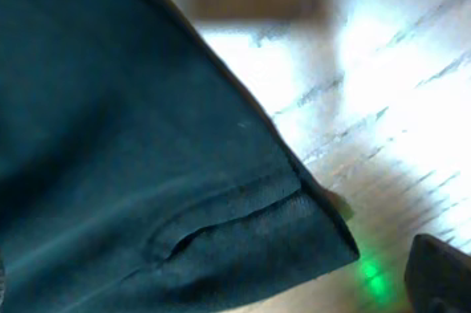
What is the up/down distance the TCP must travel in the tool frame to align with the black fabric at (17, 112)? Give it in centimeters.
up by 2.9
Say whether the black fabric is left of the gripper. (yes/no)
Yes.
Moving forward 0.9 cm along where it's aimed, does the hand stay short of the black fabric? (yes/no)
Yes.
